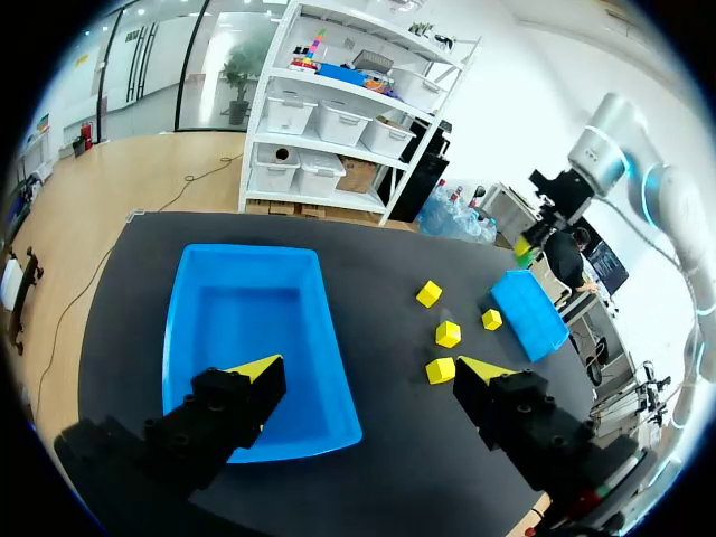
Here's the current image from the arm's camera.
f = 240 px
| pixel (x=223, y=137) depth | 2020 mm |
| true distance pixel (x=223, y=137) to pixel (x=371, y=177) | 1943 mm |
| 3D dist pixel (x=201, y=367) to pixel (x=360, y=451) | 203 mm |
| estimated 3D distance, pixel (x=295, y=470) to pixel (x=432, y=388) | 217 mm |
